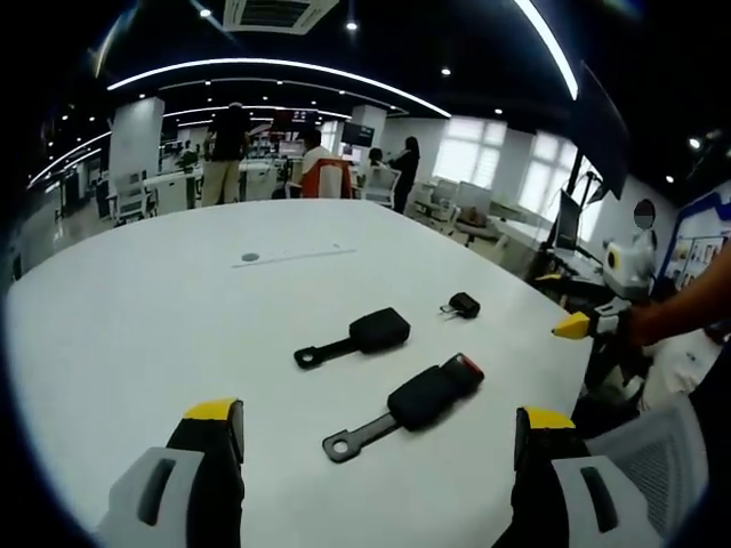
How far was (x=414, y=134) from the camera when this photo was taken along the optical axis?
5390 millimetres

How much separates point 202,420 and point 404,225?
95.4 centimetres

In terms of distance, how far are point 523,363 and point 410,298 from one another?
0.796 feet

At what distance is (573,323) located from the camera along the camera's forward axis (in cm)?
23.4

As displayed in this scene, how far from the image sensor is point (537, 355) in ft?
1.219

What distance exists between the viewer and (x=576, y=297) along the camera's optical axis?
0.280 meters

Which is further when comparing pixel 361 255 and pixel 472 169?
pixel 472 169

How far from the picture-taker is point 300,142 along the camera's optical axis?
298.4 cm

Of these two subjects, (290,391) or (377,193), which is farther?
(377,193)

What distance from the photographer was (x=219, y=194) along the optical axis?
2.248 meters

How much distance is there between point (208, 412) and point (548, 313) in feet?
2.327

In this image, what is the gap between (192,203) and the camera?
225.9 centimetres

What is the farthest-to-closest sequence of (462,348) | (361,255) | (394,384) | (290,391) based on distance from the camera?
1. (361,255)
2. (462,348)
3. (394,384)
4. (290,391)

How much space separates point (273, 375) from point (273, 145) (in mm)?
3821

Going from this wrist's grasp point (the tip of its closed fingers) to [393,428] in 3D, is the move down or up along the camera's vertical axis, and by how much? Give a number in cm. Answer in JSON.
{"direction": "down", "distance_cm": 7.8}

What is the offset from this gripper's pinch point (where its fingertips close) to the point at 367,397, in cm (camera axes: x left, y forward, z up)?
(1.4, 13.9, -5.5)

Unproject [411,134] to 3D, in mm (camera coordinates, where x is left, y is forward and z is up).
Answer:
(-947, 5429, 4357)

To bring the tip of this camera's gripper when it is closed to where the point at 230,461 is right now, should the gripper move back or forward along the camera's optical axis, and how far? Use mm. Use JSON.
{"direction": "back", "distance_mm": 59}

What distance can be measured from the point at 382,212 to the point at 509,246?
5.602ft

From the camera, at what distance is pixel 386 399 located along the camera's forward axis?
25.7 centimetres

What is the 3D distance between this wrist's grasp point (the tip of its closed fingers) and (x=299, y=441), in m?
0.134

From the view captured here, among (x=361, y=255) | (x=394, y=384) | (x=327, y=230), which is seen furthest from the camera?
(x=327, y=230)

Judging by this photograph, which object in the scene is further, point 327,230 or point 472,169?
point 472,169

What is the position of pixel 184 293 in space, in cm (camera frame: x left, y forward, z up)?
(33.1, 32.3, 0.4)

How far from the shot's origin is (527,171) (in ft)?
11.679

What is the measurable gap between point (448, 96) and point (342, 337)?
5857 millimetres

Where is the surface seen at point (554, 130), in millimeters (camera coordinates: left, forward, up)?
(-3340, 2809, 3107)
